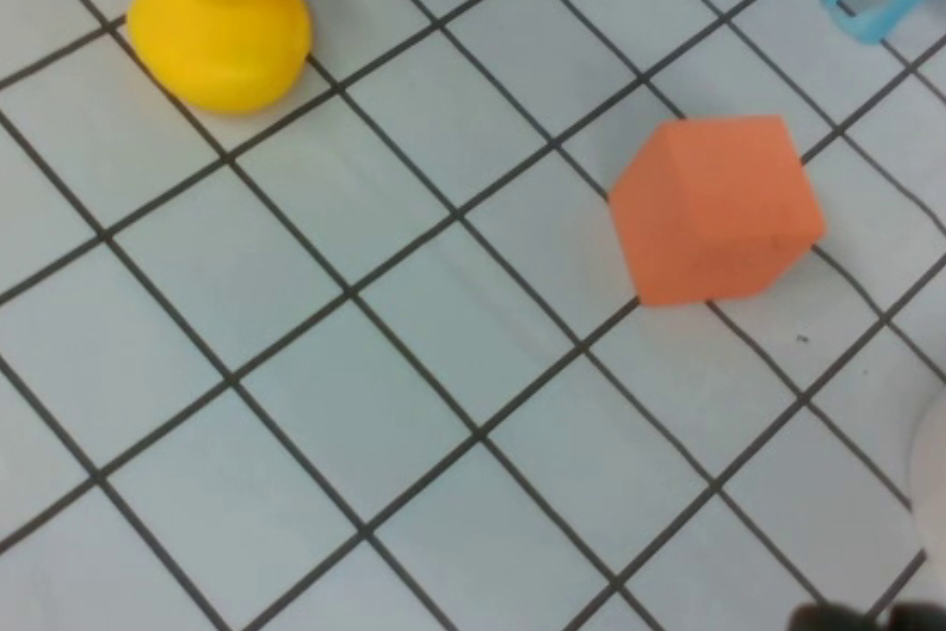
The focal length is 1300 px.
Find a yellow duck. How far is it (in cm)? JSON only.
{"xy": [219, 24], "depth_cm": 33.9}
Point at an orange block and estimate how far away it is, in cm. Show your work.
Pixel: (713, 204)
Edge pixels: (620, 238), (805, 176)
Size in pixels = sqrt((805 - 620)^2 + (238 - 176)^2) = 195 px
Real size ≈ 4.9 cm
Depth = focal length * real size / size in pixels = 1300 * 4.9 / 195 = 32.7 cm
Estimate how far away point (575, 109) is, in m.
0.384
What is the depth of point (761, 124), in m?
0.344
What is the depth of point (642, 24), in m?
0.405
